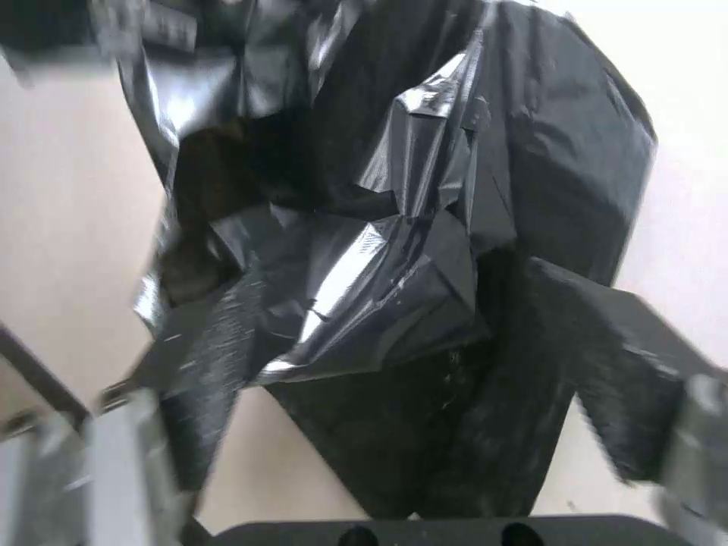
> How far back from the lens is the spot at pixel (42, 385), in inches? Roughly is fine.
25 inches
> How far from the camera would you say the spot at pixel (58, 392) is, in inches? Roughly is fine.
25 inches
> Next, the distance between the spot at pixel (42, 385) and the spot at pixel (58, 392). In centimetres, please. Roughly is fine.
3 centimetres
